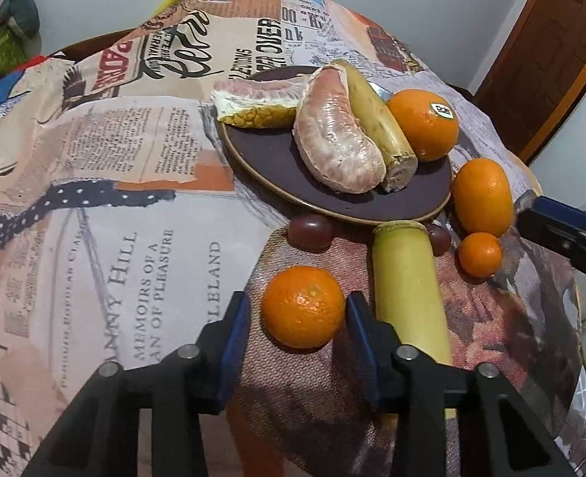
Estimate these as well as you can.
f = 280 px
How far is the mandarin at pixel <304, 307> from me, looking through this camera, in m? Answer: Approx. 0.11 metres.
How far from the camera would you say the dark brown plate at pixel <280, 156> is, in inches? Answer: Approx. 7 inches.
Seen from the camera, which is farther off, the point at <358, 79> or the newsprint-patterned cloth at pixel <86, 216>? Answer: The point at <358, 79>.
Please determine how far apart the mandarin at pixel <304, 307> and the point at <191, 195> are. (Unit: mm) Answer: Approx. 95 millimetres.
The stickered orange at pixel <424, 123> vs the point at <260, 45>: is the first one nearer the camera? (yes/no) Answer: Yes.
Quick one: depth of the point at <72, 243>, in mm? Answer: Approx. 115 millimetres.
